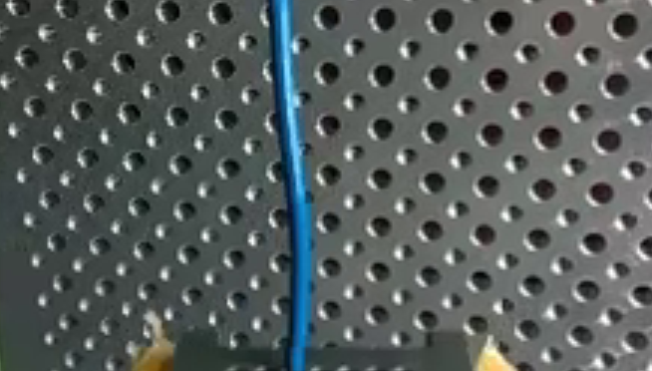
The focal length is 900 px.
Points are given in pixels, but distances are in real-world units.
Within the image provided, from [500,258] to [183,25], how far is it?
14.9 centimetres

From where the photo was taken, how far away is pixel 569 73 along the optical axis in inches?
12.45

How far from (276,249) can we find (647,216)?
5.58 inches

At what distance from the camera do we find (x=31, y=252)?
391 mm

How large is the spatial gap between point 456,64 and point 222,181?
0.336 ft

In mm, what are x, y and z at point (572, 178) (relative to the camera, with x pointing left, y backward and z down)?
(-89, -330, -3)

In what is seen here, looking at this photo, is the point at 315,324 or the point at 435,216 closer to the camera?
the point at 435,216

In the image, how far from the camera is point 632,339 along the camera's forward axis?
353 mm

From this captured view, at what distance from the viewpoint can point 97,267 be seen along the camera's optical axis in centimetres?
38.6

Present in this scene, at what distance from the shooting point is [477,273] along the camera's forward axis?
0.357 metres

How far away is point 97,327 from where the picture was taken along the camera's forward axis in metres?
0.399

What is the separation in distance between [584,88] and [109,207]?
0.193m

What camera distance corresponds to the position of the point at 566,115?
322 mm

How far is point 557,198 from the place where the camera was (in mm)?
334

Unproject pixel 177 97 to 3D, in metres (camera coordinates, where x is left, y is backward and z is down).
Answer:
(0.057, -0.348, -0.034)

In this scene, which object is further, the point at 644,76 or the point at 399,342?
the point at 399,342

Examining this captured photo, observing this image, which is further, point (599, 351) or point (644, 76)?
point (599, 351)

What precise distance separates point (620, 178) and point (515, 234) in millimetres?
43

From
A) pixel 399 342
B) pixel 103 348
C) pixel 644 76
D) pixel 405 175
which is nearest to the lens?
pixel 644 76

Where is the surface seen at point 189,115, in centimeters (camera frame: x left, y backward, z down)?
(5.3, -35.0, -2.7)

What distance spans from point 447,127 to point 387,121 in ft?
0.073

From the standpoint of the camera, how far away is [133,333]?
0.396 m

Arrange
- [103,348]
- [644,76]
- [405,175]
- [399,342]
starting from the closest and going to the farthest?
[644,76]
[405,175]
[399,342]
[103,348]
